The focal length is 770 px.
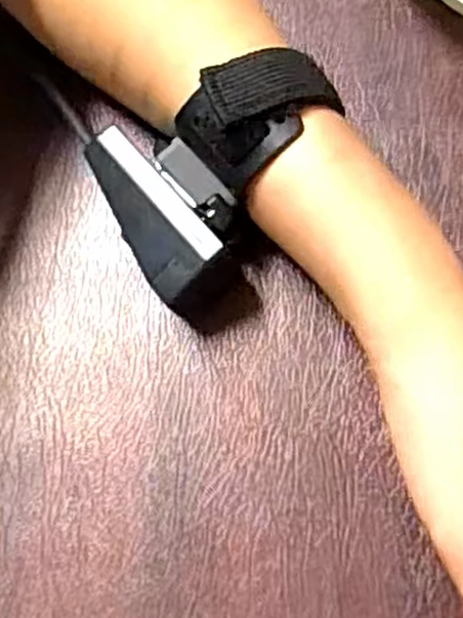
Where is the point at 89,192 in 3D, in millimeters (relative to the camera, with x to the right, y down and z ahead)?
(-57, -48, 319)

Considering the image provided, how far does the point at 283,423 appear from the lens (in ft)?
0.958

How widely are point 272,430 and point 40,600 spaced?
92mm

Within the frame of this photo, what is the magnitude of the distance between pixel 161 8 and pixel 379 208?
0.332 feet

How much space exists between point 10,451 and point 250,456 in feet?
0.277

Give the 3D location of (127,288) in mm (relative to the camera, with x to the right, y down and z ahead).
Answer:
(-39, -9, 310)

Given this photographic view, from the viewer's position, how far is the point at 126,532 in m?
0.287

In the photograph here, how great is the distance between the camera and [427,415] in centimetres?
23.1

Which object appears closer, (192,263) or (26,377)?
(192,263)

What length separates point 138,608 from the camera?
0.922ft

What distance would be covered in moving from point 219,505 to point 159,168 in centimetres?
12.1

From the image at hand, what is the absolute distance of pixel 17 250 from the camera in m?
0.314

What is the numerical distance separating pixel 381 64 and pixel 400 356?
0.151 meters

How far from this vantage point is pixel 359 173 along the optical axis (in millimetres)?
248

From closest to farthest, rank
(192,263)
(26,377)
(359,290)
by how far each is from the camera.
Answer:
(359,290), (192,263), (26,377)

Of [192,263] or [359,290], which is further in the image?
[192,263]

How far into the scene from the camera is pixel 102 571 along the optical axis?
0.285 m

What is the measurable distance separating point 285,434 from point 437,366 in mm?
77

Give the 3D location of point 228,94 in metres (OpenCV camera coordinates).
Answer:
(-0.001, -0.069, 0.244)

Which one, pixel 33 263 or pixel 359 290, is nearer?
pixel 359 290

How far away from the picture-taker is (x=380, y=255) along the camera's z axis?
0.792ft

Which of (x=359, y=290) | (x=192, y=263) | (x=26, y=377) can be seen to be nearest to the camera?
(x=359, y=290)

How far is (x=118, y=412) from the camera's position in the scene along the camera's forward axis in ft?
0.975
